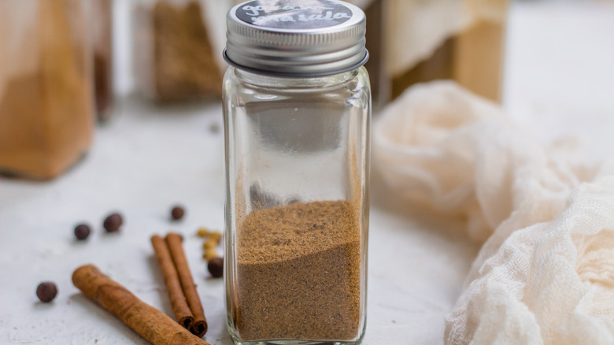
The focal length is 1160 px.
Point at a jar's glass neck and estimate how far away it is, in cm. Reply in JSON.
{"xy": [294, 79], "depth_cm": 35.8}
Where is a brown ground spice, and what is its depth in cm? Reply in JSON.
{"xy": [300, 272], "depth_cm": 37.2}
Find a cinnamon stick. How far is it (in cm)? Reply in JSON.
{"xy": [187, 283], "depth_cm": 41.9}
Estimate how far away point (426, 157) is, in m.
0.479
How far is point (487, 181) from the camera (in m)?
0.449
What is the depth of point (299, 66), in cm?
34.9
